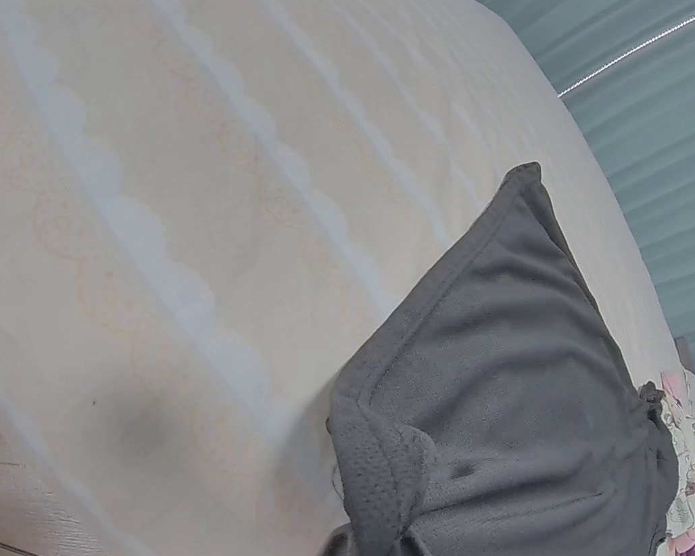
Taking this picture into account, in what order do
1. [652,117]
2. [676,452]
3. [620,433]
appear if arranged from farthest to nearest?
1. [652,117]
2. [676,452]
3. [620,433]

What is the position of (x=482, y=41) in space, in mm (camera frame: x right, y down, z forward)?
(235, -445, 575)

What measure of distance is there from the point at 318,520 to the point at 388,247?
0.131 metres

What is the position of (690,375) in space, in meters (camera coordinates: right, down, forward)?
(1.459, 0.338, 1.052)

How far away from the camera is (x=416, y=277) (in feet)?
0.610

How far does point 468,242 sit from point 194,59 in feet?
0.614

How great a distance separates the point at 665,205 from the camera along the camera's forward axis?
1.197 meters

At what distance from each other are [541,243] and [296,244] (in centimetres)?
24.8

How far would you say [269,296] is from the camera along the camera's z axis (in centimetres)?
13.0

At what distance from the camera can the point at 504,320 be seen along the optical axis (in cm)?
21.4

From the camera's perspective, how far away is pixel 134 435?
0.290 ft

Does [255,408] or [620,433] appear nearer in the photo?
[255,408]

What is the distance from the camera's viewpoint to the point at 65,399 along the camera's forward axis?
8.3 cm

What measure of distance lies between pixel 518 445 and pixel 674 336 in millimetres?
2007

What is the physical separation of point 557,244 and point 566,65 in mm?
1433

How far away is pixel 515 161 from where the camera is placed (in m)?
0.368

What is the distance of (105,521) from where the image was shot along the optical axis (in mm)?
81

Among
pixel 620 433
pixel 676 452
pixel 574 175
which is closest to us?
pixel 620 433

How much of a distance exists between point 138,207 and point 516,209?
282 millimetres

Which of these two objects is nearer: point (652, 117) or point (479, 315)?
point (479, 315)

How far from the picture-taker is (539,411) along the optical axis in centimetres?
19.9

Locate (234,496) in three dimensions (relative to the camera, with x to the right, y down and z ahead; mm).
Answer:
(-37, 67, 95)

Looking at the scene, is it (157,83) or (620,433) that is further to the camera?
(620,433)
